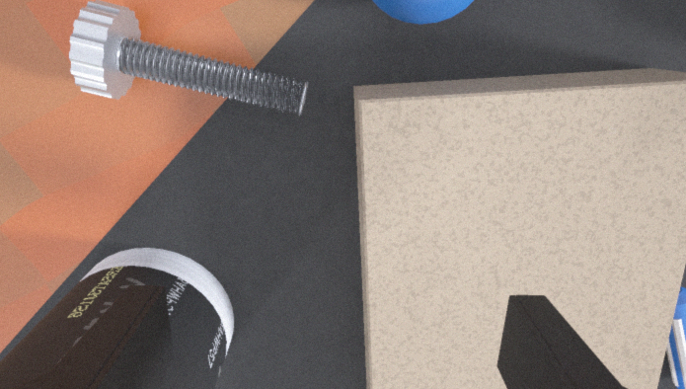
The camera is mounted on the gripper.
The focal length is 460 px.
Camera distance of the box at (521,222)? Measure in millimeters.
147
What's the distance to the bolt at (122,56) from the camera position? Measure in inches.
5.6
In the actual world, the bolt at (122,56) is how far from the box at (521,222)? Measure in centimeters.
13.5
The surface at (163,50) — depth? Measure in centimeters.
14.4
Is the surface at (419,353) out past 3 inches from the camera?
yes
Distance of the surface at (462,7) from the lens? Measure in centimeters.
13.3
